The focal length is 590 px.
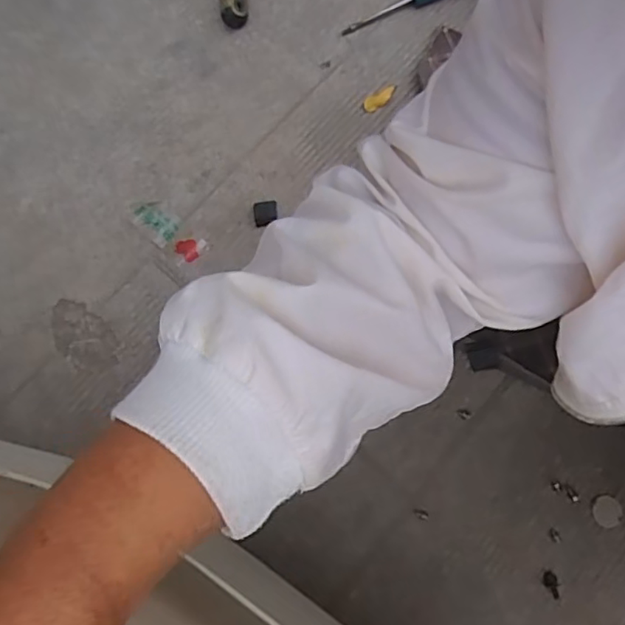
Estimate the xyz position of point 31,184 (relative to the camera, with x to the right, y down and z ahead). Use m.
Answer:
(-0.334, -0.155, 0.710)

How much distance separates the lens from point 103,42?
71.9 cm

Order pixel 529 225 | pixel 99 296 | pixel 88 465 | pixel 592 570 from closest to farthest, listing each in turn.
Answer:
pixel 88 465
pixel 529 225
pixel 592 570
pixel 99 296

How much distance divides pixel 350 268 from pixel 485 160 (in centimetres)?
7.0

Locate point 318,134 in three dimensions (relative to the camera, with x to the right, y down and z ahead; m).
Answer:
(0.007, -0.219, 0.700)

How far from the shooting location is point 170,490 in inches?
7.70

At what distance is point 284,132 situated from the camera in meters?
0.700

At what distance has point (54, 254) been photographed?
0.702 meters

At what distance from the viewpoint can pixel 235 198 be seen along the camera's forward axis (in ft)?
2.284

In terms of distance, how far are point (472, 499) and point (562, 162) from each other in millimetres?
513

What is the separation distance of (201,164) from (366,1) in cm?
29.9

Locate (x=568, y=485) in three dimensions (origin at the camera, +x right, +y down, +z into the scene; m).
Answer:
(0.272, 0.180, 0.633)

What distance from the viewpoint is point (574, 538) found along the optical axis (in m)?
0.627

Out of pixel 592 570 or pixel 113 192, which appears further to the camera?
pixel 113 192

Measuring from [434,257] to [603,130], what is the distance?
91mm

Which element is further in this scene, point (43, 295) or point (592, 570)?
point (43, 295)

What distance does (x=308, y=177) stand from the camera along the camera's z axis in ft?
2.270

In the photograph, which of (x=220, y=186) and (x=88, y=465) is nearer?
(x=88, y=465)

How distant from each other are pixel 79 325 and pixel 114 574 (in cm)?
55.0

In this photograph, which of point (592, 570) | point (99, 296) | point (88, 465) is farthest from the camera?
point (99, 296)

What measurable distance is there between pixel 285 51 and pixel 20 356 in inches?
18.70

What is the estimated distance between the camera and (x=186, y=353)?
22.6cm

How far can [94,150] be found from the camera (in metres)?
0.712
